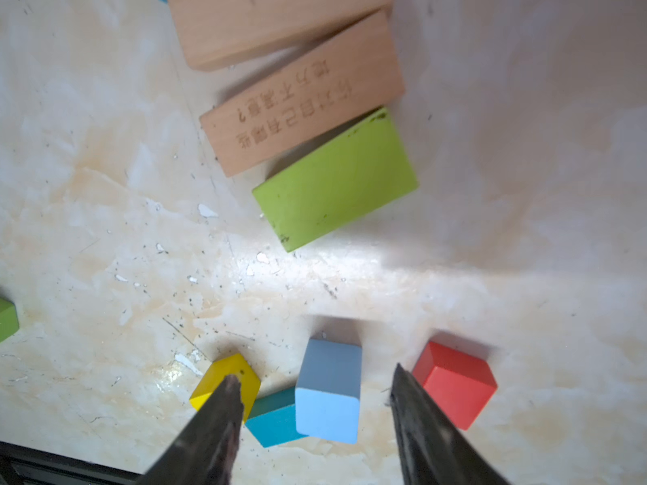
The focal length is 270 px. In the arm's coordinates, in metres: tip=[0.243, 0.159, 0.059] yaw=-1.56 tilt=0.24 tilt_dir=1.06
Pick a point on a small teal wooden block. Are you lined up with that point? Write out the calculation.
Small teal wooden block: pixel (270, 423)
Where the gripper would land: (339, 306)
Gap right in the picture ≈ -0.039 m
Gap up in the picture ≈ -0.076 m
Picture right, in the arm's axes = (cos(yaw), sin(yaw)) = (cos(-1.56), sin(-1.56)) = (0.011, -1.000)
Picture up, in the arm's axes = (-sin(yaw), cos(yaw)) = (1.000, 0.011)
Move = gap right × picture right + gap up × picture up = -0.039 × (0.011, -1.000) + (-0.076) × (1.000, 0.011) = (-0.076, 0.038) m
New position = tip + move = (0.243, 0.159) + (-0.076, 0.038) = (0.167, 0.197) m
Distance to move = √((-0.076)² + 0.038²) = 0.085 m
Lined up (within 0.02 m)? 0.085 ≥ 0.02, so no
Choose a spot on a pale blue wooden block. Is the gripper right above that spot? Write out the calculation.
Pale blue wooden block: pixel (330, 374)
Where the gripper would land: (339, 306)
Gap right in the picture ≈ -0.001 m
Gap up in the picture ≈ -0.022 m
Picture right, in the arm's axes = (cos(yaw), sin(yaw)) = (cos(-1.56), sin(-1.56)) = (0.011, -1.000)
Picture up, in the arm's axes = (-sin(yaw), cos(yaw)) = (1.000, 0.011)
Move = gap right × picture right + gap up × picture up = -0.001 × (0.011, -1.000) + (-0.022) × (1.000, 0.011) = (-0.022, 0.001) m
New position = tip + move = (0.243, 0.159) + (-0.022, 0.001) = (0.221, 0.160) m
Distance to move = √((-0.022)² + 0.001²) = 0.022 m
Lined up (within 0.02 m)? 0.022 ≥ 0.02, so no
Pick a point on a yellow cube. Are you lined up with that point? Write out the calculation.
Yellow cube: pixel (235, 366)
Where the gripper would land: (339, 306)
Gap right in the picture ≈ -0.059 m
Gap up in the picture ≈ -0.041 m
Picture right, in the arm's axes = (cos(yaw), sin(yaw)) = (cos(-1.56), sin(-1.56)) = (0.011, -1.000)
Picture up, in the arm's axes = (-sin(yaw), cos(yaw)) = (1.000, 0.011)
Move = gap right × picture right + gap up × picture up = -0.059 × (0.011, -1.000) + (-0.041) × (1.000, 0.011) = (-0.042, 0.059) m
New position = tip + move = (0.243, 0.159) + (-0.042, 0.059) = (0.201, 0.218) m
Distance to move = √((-0.042)² + 0.059²) = 0.072 m
Lined up (within 0.02 m)? 0.072 ≥ 0.02, so no
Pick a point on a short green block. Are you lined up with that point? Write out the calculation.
Short green block: pixel (356, 172)
Where the gripper would land: (339, 306)
Gap right in the picture ≈ 0.006 m
Gap up in the picture ≈ 0.066 m
Picture right, in the arm's axes = (cos(yaw), sin(yaw)) = (cos(-1.56), sin(-1.56)) = (0.011, -1.000)
Picture up, in the arm's axes = (-sin(yaw), cos(yaw)) = (1.000, 0.011)
Move = gap right × picture right + gap up × picture up = 0.006 × (0.011, -1.000) + 0.066 × (1.000, 0.011) = (0.066, -0.005) m
New position = tip + move = (0.243, 0.159) + (0.066, -0.005) = (0.309, 0.154) m
Distance to move = √(0.066² + (-0.005)²) = 0.066 m
Lined up (within 0.02 m)? 0.066 ≥ 0.02, so no
